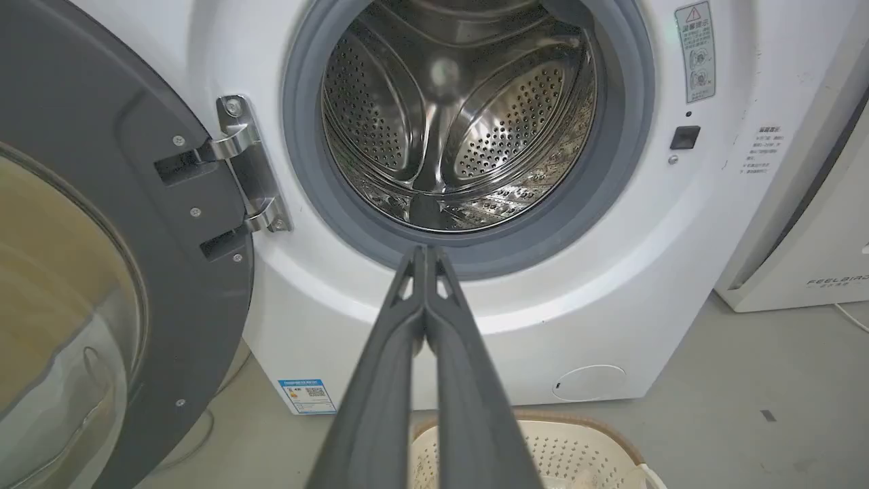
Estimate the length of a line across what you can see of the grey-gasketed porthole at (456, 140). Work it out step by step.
True size ≈ 33.8 cm
Edges: (286, 140), (646, 140)
Size in pixels = 646 − 286 = 360 px
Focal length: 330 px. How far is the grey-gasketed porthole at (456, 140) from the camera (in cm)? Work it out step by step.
Depth = focal length × true size / size in pixels = 330 × 33.8 / 360 = 31.0 cm
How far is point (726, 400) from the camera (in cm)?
56.2
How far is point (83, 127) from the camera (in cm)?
20.1
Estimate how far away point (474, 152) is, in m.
0.712
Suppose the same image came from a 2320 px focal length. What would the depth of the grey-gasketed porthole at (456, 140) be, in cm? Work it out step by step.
Depth = focal length × true size / size in pixels = 2320 × 33.8 / 360 = 217.8 cm
